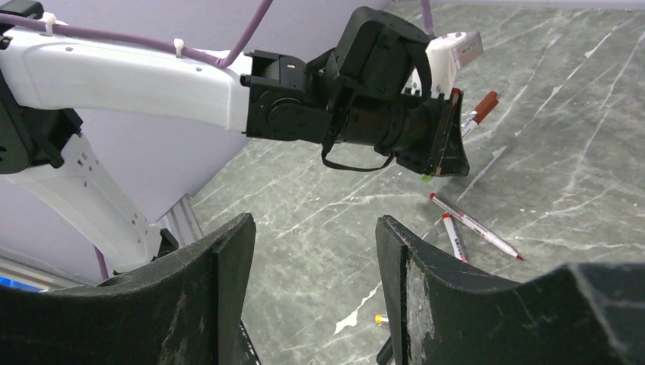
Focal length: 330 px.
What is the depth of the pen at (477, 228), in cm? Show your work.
Physical span ≈ 13.2 cm
Opposite edges: (430, 194), (522, 260)
Apparent span = sqrt((522 - 430)^2 + (260 - 194)^2) = 113 px
Depth = focal length * physical span / apparent span = 330 * 13.2 / 113 = 38.5 cm
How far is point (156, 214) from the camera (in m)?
0.77
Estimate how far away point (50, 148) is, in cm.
29.7
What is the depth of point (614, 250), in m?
0.31
